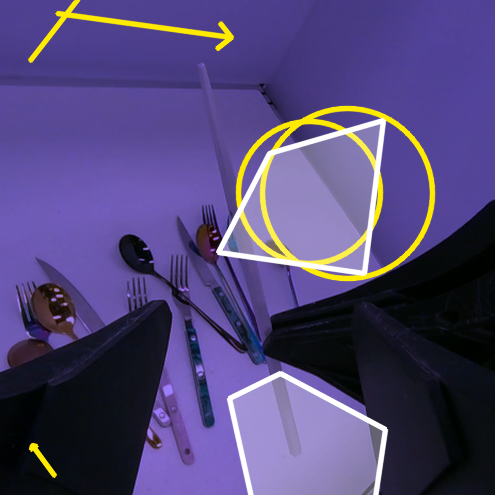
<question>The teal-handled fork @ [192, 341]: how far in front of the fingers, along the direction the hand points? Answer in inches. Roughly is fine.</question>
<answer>About 6 inches, forward only.</answer>
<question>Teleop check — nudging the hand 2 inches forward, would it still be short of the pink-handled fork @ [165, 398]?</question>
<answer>yes</answer>
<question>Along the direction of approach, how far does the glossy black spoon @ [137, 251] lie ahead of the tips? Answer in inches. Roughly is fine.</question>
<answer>About 10 inches along the axis.</answer>
